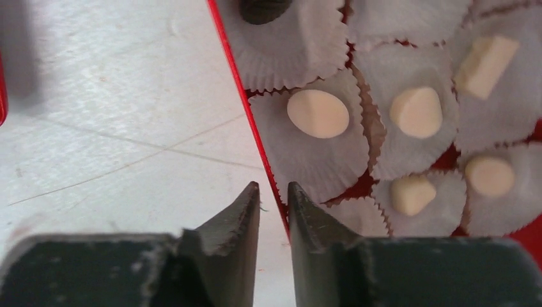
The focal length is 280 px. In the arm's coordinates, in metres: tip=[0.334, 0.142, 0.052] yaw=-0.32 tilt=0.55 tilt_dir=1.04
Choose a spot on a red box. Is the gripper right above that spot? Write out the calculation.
Red box: pixel (524, 233)
Where the gripper would land: (265, 160)
Error right in the image: about 0.188 m
Error up in the image: about -0.059 m
Image right, in the arm's axes = (cos(yaw), sin(yaw)) = (cos(-0.32), sin(-0.32)) = (0.949, -0.315)
Image up, in the arm's axes = (-sin(yaw), cos(yaw)) = (0.315, 0.949)
Move = error right * image right + error up * image up = 0.188 * (0.949, -0.315) + (-0.059) * (0.315, 0.949) = (0.160, -0.115) m
Goal = tip + move = (0.334, 0.142) + (0.160, -0.115) = (0.494, 0.027) m
Length of the move = sqrt(0.160^2 + (-0.115)^2) = 0.197 m
Lined up (within 0.02 m)? 0.197 >= 0.02, so no
